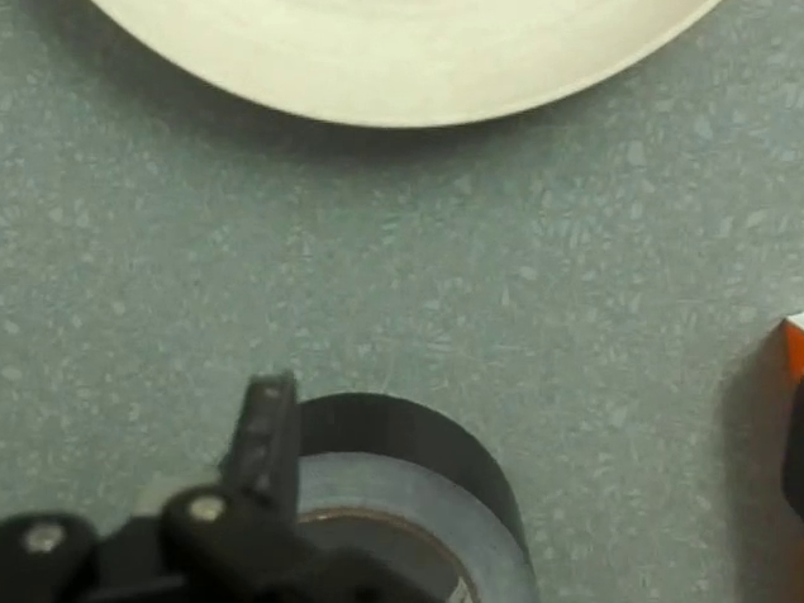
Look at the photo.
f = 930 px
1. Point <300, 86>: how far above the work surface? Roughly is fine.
About 3 cm
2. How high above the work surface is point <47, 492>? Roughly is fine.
About 0 cm
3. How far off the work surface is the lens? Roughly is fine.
About 30 cm
